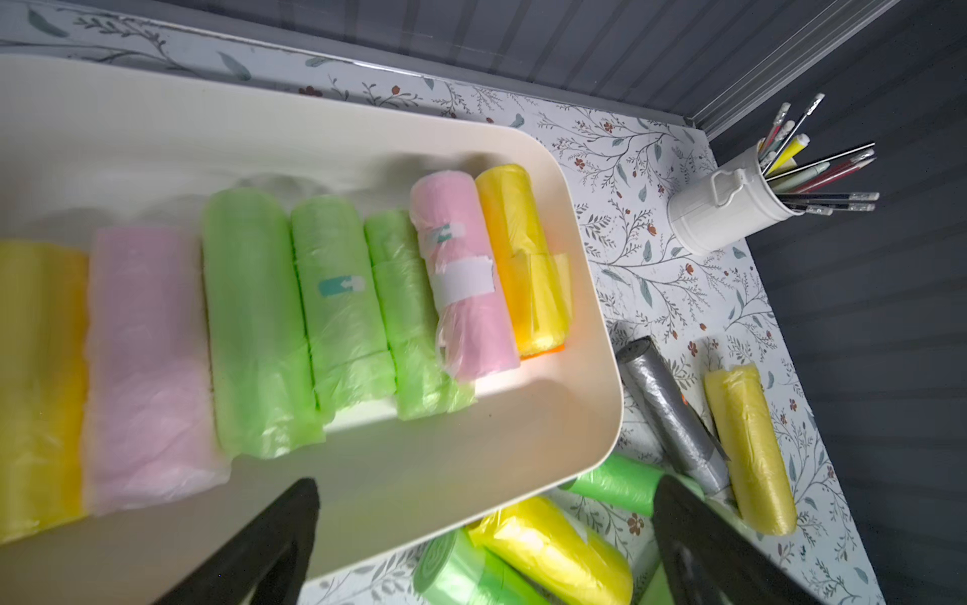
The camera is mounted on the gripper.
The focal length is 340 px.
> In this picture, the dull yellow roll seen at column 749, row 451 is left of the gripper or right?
right
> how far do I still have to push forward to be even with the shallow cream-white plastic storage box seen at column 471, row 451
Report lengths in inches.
approximately 4.7 inches
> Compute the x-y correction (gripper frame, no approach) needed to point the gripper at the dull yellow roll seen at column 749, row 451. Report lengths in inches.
right: 11.0 inches, down: 8.0 inches
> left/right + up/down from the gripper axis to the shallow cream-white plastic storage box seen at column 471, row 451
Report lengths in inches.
left: 0.3 inches, down: 4.8 inches
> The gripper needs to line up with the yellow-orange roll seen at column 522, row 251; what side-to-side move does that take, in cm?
right: 2.8 centimeters
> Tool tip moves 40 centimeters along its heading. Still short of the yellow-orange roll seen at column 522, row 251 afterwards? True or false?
false
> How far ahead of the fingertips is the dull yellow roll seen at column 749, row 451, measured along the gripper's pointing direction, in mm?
approximately 188 millimeters
